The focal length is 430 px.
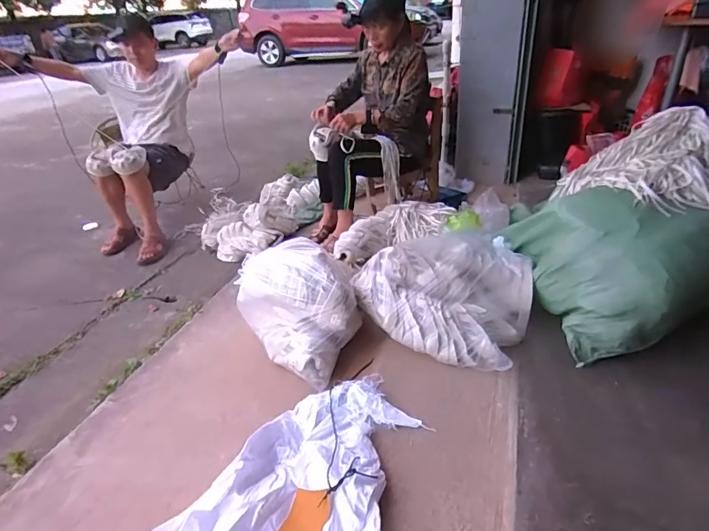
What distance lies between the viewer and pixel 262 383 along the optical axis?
4.529 ft

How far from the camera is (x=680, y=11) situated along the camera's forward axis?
76.36 inches

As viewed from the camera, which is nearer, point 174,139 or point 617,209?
point 617,209

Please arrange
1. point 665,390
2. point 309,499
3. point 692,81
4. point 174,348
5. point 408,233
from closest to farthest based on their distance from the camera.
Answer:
point 309,499
point 665,390
point 174,348
point 408,233
point 692,81

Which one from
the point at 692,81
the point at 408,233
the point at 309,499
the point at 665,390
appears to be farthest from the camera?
the point at 692,81

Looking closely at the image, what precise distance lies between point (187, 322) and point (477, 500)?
4.023ft

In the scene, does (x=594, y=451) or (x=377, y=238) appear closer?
(x=594, y=451)

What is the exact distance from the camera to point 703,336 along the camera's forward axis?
4.122 feet

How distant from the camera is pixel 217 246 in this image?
2183 millimetres

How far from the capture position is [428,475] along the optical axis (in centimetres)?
98.3

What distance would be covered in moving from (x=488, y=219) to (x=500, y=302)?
1.917 ft

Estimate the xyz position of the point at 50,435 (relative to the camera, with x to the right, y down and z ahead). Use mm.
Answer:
(-890, 497, 1261)

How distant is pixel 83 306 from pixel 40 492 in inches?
42.80

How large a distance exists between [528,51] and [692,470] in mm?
1898

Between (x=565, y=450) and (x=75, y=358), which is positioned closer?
(x=565, y=450)

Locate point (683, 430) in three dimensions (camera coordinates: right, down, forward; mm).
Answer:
(790, 396, 1036)

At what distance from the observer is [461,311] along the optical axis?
4.224 ft

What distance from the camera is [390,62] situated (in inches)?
75.92

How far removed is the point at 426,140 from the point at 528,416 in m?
1.361

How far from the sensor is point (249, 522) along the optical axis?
0.893 meters

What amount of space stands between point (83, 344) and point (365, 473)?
132.0 centimetres

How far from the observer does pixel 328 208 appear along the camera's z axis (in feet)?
7.204

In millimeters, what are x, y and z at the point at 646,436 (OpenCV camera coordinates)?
(693, 407, 1023)
